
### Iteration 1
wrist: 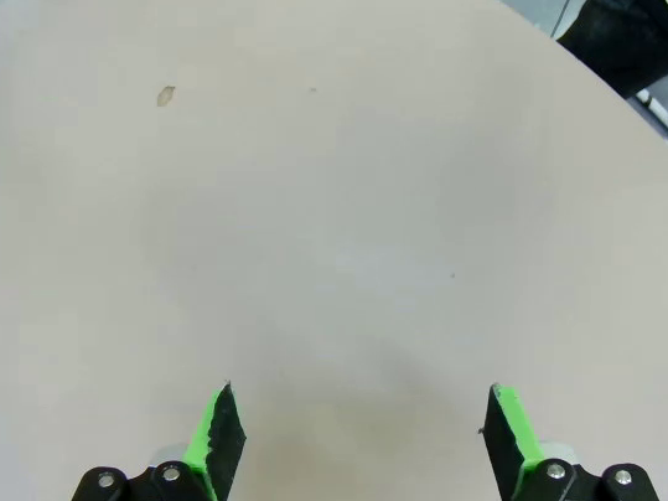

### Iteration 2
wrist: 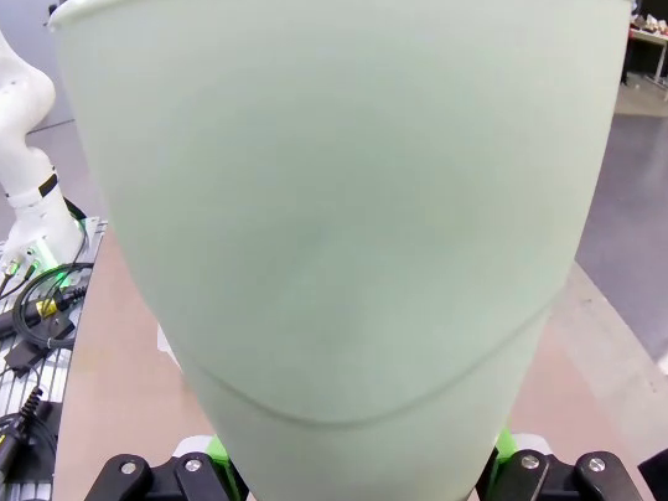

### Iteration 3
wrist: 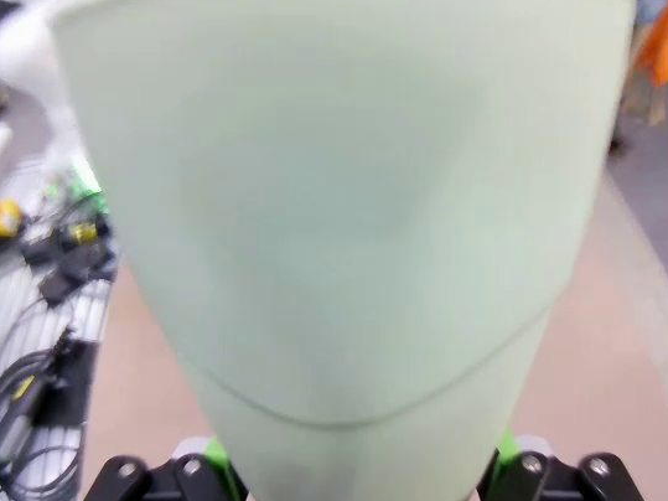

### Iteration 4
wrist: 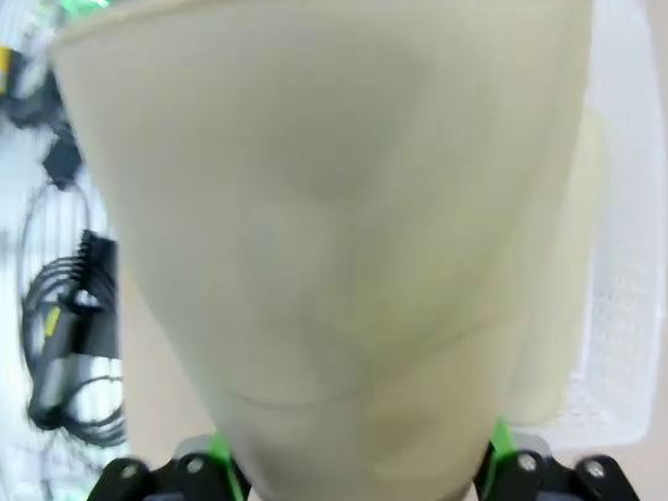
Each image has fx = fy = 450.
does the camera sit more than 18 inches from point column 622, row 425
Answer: No
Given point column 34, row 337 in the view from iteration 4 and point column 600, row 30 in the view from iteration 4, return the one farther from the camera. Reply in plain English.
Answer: Point column 34, row 337 in the view from iteration 4, by depth.
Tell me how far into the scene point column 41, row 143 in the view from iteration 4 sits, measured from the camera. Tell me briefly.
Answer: Estimated at 20.1 inches.
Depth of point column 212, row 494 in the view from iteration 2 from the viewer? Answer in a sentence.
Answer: It's roughly 3.3 inches from the lens.
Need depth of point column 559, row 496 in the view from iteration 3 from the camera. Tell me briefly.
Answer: Around 3.1 inches.
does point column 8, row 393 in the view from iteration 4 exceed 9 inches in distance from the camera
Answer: Yes
